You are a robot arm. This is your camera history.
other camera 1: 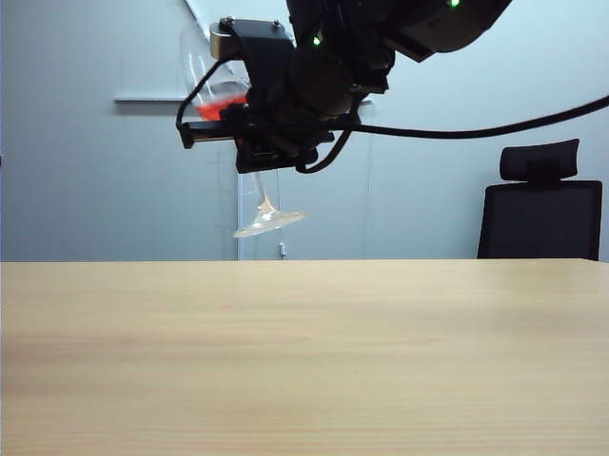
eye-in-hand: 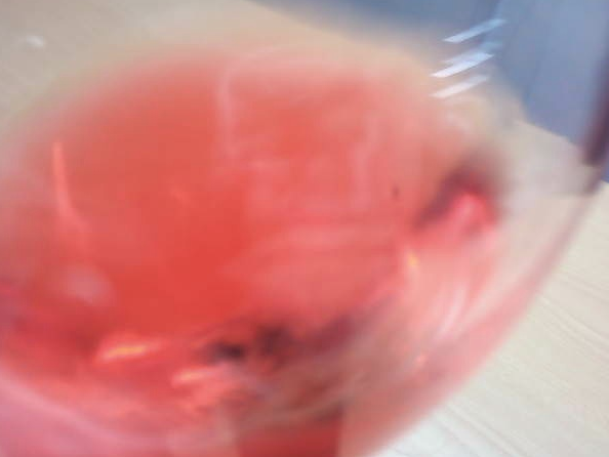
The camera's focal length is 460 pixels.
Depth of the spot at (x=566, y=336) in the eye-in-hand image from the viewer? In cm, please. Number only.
32.0

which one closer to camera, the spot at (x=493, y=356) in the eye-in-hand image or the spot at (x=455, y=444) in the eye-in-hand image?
spot at (x=455, y=444) in the eye-in-hand image

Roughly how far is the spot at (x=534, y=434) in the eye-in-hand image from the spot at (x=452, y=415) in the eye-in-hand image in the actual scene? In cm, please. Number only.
4.8

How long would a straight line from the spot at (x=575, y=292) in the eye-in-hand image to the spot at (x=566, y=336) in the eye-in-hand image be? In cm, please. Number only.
4.8

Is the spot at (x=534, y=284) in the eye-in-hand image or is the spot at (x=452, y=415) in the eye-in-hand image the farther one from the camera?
spot at (x=534, y=284) in the eye-in-hand image

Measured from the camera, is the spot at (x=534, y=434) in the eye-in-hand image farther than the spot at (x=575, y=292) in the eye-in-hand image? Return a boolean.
False

